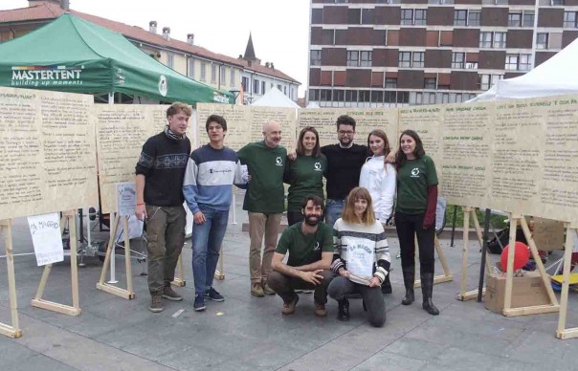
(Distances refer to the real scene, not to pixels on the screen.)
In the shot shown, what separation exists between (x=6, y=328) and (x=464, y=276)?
14.7 feet

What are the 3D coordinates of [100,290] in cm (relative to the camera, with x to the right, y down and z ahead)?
(-212, 118, 591)

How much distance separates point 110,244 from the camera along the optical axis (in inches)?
227

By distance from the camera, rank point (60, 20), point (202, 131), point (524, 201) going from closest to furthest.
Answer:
point (524, 201), point (202, 131), point (60, 20)

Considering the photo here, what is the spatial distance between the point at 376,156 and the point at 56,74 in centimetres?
433

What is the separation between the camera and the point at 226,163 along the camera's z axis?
535cm

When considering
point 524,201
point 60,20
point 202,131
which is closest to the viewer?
point 524,201

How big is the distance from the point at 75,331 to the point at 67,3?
149 ft

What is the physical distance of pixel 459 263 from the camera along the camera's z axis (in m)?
7.58

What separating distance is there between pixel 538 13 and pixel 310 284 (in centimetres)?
6185

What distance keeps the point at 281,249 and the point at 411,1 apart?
191 feet

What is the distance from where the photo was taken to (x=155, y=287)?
5.16 m

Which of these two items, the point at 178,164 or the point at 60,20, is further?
the point at 60,20

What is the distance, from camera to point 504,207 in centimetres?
520

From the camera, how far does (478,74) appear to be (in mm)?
57779

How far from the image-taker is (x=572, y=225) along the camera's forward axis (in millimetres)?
4517

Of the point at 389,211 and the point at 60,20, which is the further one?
the point at 60,20

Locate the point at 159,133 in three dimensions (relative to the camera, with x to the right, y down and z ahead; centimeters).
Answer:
(-134, -54, 544)

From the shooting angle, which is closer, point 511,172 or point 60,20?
point 511,172

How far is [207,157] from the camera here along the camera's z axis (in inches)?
207

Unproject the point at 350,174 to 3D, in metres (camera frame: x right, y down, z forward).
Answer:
(0.69, -0.12, 5.91)

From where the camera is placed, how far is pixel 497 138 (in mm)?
5265

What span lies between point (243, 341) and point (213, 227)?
1.40m
